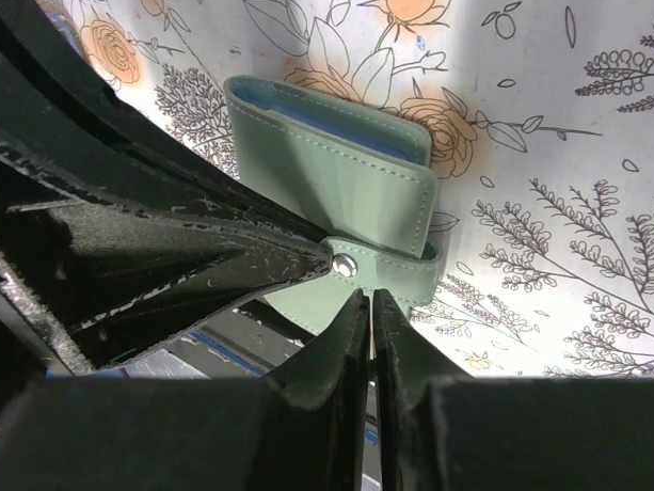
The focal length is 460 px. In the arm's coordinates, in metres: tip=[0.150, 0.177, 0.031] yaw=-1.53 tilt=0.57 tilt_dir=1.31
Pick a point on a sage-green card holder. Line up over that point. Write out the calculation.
Sage-green card holder: at (333, 157)
Where the gripper would land: (389, 275)
Gap right in the image ≈ -0.020 m
Gap up in the image ≈ 0.039 m
Image right, in the arm's axes = (cos(yaw), sin(yaw)) = (cos(-1.53), sin(-1.53)) = (0.041, -0.999)
Image up, in the arm's axes = (-sin(yaw), cos(yaw)) = (0.999, 0.041)
Move = gap right * image right + gap up * image up = -0.020 * (0.041, -0.999) + 0.039 * (0.999, 0.041) = (0.038, 0.022) m
Target = tip + move = (0.150, 0.177) + (0.038, 0.022) = (0.188, 0.199) m
Length of the move = sqrt(0.038^2 + 0.022^2) = 0.044 m
Lined up to begin with (within 0.02 m)? 0.044 >= 0.02, so no
